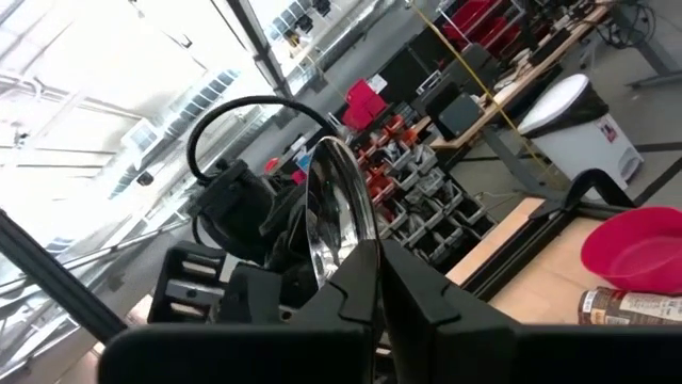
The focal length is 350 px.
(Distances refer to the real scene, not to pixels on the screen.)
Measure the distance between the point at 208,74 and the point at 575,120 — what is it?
340.9 centimetres

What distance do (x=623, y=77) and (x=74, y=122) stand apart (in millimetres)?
4857

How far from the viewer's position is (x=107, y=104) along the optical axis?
3232 mm

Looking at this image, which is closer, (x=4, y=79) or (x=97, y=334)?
(x=97, y=334)

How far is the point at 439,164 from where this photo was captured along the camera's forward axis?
228.6 cm

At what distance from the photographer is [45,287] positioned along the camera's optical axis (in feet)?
1.844

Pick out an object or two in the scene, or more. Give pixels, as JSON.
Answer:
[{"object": "spoon", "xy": [336, 203]}]

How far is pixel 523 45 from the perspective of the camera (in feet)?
7.939

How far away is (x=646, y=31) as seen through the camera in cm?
224.6

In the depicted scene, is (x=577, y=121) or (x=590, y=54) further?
(x=590, y=54)

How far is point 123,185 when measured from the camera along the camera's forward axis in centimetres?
392.6

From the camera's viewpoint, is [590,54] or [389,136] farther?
[590,54]

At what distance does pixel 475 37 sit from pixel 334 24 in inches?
73.31

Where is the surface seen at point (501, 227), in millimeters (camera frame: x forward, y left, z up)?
(756, -350, -74)

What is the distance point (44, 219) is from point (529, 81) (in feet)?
15.381

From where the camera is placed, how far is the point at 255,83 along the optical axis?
4254 millimetres

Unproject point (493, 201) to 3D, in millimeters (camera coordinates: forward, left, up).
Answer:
(2964, -1306, -59)

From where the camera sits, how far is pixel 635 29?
2.246 metres
